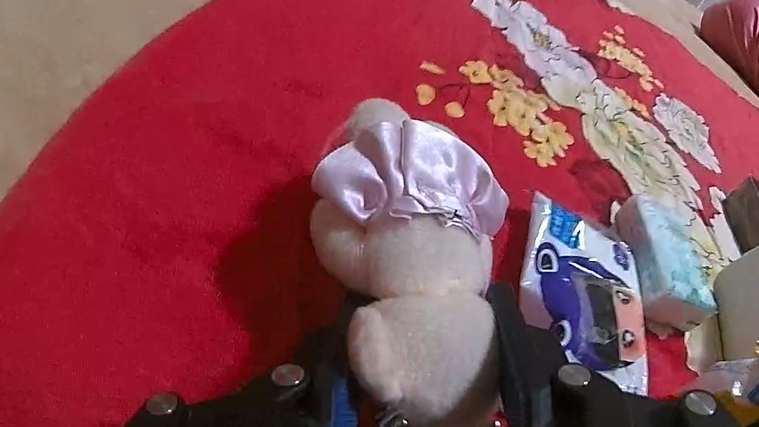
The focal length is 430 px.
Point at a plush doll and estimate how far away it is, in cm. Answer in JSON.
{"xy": [408, 214], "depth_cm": 11.4}
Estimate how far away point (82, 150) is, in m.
0.131
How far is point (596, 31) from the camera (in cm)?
51.0
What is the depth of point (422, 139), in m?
0.128
